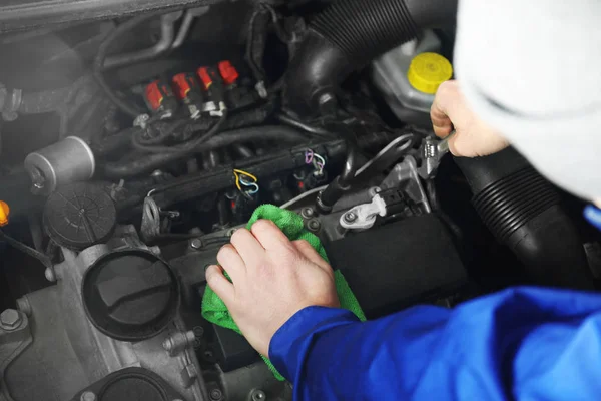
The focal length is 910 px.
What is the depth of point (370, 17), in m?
1.182
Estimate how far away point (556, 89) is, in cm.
68.3
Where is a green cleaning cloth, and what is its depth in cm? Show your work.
Location: (292, 233)
Edges: (214, 323), (319, 239)
Size in the image = √((319 − 214)² + (323 − 239)²) = 134 px
Real size ≈ 15.0 cm
Depth = focal length × real size ÷ size in the image = 910 × 15.0 ÷ 134 = 101.9 cm
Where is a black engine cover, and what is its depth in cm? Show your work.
Location: (399, 265)
Edges: (335, 268), (460, 261)
Size in the image = √((460 − 335)² + (268 − 261)²) = 125 px
Real size ≈ 14.7 cm
Depth = focal length × real size ÷ size in the image = 910 × 14.7 ÷ 125 = 107.0 cm
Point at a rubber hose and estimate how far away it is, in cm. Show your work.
Location: (208, 145)
Edges: (104, 171), (298, 131)
Size in the image = √((298 − 104)² + (171 − 131)²) = 198 px
Real size ≈ 25.4 cm
Depth = focal length × real size ÷ size in the image = 910 × 25.4 ÷ 198 = 116.7 cm
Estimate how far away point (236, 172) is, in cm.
111.2
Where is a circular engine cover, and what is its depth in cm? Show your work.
Location: (130, 295)
Edges: (82, 288), (178, 301)
Size in the image = √((178 − 82)² + (301 − 288)²) = 97 px
Real size ≈ 10.4 cm
Depth = focal length × real size ÷ size in the image = 910 × 10.4 ÷ 97 = 97.6 cm
